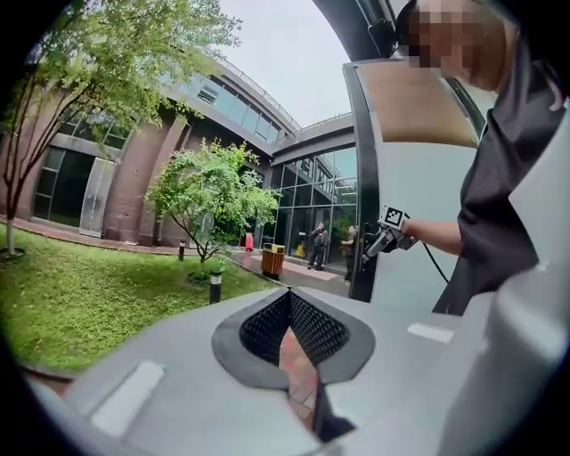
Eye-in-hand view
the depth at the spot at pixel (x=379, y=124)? 52.4 centimetres or so.
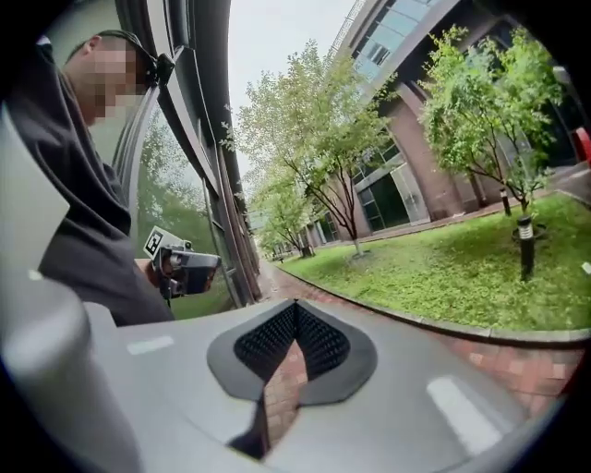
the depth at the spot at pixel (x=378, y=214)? 668.1 centimetres or so.
